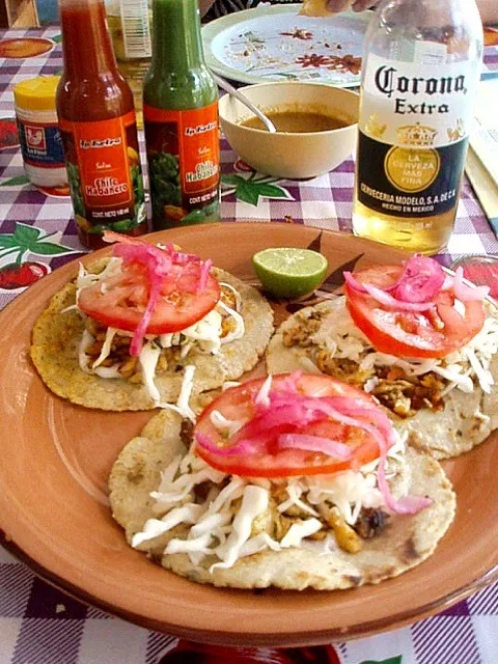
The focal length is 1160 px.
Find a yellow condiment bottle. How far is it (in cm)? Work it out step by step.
Pixel: (39, 131)
Edges: (32, 79), (48, 186)
Apparent size = √((48 − 32)² + (186 − 79)²) = 108 px
Real size ≈ 9.7 cm
Distance from the camera = focal length × real size / apparent size = 1160 × 9.7 / 108 = 104.2 cm
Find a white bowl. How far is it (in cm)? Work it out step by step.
Pixel: (292, 143)
Edges: (221, 128), (356, 129)
Apparent size = √((356 − 221)² + (129 − 128)²) = 135 px
Real size ≈ 12.3 cm
Distance from the camera = focal length × real size / apparent size = 1160 × 12.3 / 135 = 105.7 cm
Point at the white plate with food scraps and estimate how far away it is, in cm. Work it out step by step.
Pixel: (285, 46)
Edges: (204, 44), (362, 48)
Apparent size = √((362 − 204)² + (48 − 44)²) = 158 px
Real size ≈ 17.6 cm
Distance from the camera = focal length × real size / apparent size = 1160 × 17.6 / 158 = 129.2 cm
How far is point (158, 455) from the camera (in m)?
0.777
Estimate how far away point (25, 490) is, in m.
0.740
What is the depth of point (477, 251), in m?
0.981
